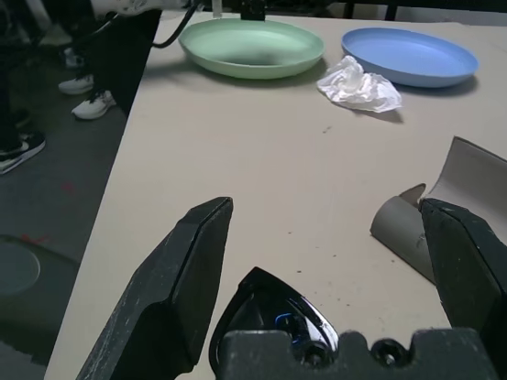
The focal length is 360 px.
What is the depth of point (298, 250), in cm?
22.5
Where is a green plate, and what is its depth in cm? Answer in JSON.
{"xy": [239, 48], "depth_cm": 49.1}
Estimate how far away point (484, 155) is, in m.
0.250
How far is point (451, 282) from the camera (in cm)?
9.9
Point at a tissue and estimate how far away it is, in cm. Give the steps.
Position in the image: (351, 88)
Endpoints: (349, 108), (372, 73)
Size in the image = sqrt((372 - 349)^2 + (108 - 73)^2) = 42 px
Real size ≈ 4.7 cm
Distance = focal length * real size / size in the image = 360 * 4.7 / 42 = 40.3 cm
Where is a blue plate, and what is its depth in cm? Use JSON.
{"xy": [408, 58], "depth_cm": 51.9}
